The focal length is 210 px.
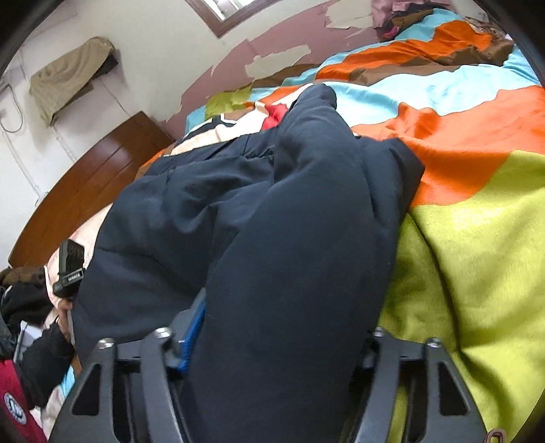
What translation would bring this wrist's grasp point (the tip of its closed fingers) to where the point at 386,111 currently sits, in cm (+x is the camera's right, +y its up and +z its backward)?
(15.8, 20.6, -8.6)

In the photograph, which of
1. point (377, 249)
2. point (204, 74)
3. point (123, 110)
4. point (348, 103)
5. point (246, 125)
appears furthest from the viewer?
point (123, 110)

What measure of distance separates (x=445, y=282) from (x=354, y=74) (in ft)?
1.835

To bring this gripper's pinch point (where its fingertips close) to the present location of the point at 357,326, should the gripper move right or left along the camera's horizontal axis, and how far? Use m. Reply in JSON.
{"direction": "right", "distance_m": 0.031}

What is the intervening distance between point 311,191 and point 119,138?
159.8cm

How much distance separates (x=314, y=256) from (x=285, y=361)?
3.7 centimetres

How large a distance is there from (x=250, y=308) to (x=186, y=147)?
0.620 metres

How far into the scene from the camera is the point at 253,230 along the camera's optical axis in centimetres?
7.9

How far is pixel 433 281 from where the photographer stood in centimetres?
7.2

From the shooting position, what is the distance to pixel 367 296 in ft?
0.234

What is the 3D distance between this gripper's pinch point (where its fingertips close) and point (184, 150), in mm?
579

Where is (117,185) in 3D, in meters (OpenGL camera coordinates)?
(-0.991, 0.331, -1.068)

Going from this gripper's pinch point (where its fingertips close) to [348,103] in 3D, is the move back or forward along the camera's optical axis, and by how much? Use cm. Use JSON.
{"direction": "forward", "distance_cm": 15.0}

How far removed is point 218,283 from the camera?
0.077 meters

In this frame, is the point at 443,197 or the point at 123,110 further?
the point at 123,110

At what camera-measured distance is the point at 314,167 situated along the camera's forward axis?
8.5cm

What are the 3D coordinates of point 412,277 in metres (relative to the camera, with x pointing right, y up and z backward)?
(0.068, -0.019, -0.081)

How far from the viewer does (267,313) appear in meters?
0.065

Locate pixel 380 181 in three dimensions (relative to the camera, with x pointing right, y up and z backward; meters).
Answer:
(0.055, 0.027, -0.091)

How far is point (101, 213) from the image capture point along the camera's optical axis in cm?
77.4

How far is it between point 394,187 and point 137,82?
183.8 cm

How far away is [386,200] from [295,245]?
0.052 meters

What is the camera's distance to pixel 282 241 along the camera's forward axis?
2.88 inches

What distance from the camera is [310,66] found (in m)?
0.686

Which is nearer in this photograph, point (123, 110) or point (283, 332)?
point (283, 332)

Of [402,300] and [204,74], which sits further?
[204,74]

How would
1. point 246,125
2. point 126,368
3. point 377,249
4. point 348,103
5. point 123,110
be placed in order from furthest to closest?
point 123,110, point 246,125, point 348,103, point 377,249, point 126,368
